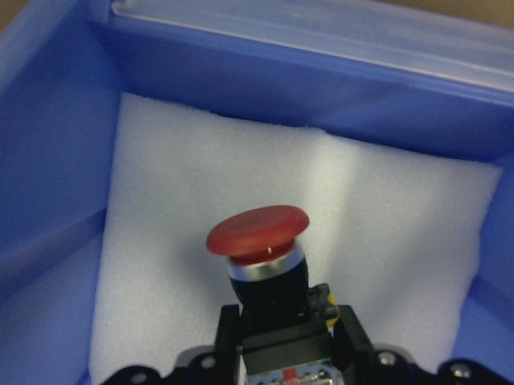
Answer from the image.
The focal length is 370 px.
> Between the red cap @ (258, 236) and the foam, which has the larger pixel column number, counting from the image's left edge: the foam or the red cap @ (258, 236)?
the foam
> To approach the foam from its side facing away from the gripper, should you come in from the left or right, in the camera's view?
right
